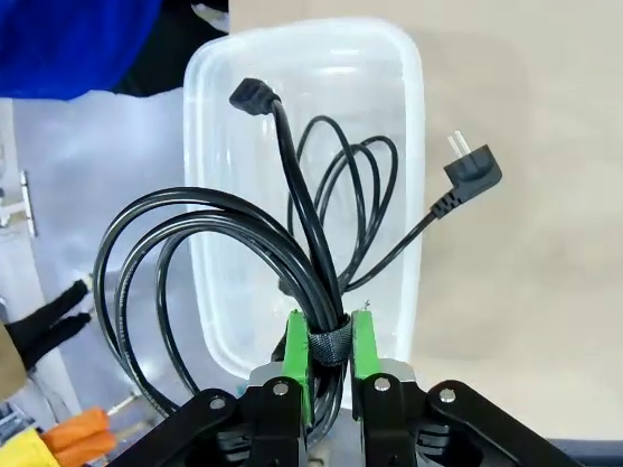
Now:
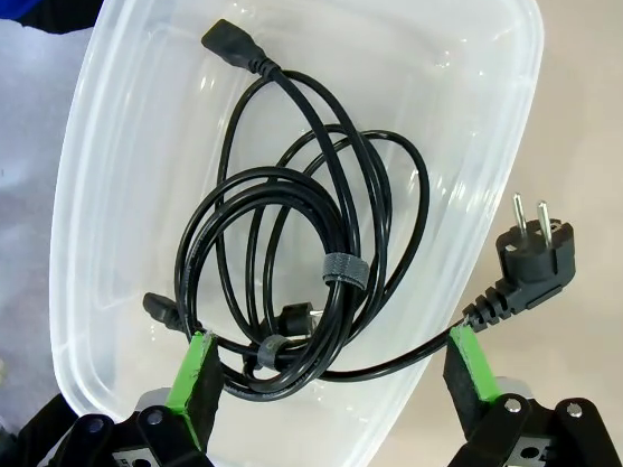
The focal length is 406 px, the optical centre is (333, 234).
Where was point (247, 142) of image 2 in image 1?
[302, 169]
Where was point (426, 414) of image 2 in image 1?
[484, 337]
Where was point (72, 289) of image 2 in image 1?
[210, 284]
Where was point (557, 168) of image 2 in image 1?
[515, 117]
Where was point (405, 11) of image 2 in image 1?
[359, 56]
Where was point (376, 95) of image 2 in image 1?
[369, 114]
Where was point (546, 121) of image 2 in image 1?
[494, 86]
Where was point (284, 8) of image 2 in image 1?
[295, 78]
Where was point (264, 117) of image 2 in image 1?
[306, 150]
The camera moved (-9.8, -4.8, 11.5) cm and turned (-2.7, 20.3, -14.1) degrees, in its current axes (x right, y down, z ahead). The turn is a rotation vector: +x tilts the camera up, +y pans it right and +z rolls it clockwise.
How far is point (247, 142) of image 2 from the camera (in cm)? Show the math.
Same point in image 1: (302, 169)
Lens distortion: small
Without the rotation = (302, 169) rotated by (2.7, -20.3, 14.1) degrees = (169, 117)
Shift in x = 169 - 247 = -78 px
Pixels from centre = 169 - 333 = -164 px
Depth = (focal length * move right - pixels from centre * move ahead) / shift = (406 * (-9.8) - (-164) * 11.5) / (-78) = (-3978.8 - (-1886)) / (-78) = -2092.8 / (-78) = 26.8 cm
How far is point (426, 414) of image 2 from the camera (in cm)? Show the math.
Same point in image 1: (484, 337)
Lens distortion: too large to triangulate
Estimated depth ~ 32.2 cm
